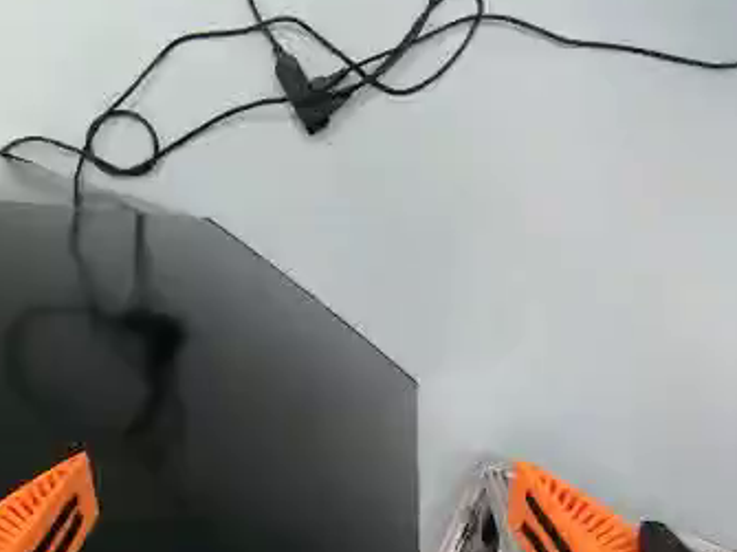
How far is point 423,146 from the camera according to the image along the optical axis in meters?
0.90

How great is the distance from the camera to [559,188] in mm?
886

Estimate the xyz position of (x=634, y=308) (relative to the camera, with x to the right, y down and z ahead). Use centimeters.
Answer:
(41.0, 5.8, 88.2)

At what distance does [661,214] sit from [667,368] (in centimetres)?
23.8

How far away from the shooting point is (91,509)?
0.16 meters

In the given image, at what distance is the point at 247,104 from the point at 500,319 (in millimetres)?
549

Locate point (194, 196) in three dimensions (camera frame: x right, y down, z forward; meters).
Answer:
(-0.306, -0.137, 0.928)

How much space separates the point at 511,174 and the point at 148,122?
2.009 ft

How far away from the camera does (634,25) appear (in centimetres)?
87.2

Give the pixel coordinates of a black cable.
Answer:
[335,84]

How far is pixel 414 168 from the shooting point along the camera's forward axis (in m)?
0.90

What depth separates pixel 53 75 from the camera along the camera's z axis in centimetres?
93.4

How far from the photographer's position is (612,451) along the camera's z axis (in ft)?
2.91

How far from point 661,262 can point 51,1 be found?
1.09 meters

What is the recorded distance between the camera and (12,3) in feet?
3.06
